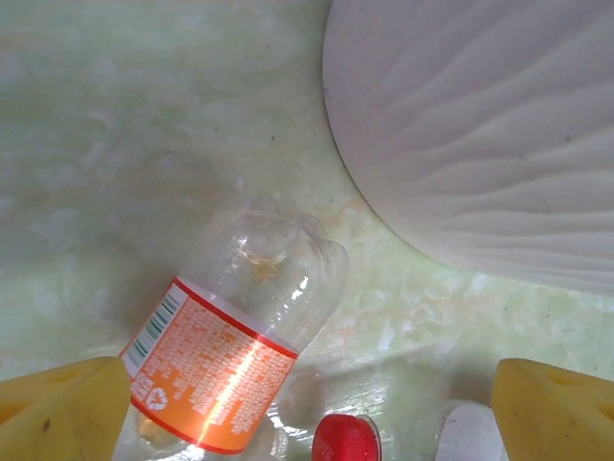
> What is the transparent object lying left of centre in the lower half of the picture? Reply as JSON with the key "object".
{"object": "plastic bottle"}
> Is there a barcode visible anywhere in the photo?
Yes, a barcode is visible.
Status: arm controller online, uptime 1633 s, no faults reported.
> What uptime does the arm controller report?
The arm controller reports an uptime of 1633 s.
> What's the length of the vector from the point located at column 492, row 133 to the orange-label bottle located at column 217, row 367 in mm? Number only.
111
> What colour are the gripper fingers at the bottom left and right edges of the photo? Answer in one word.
Yellow
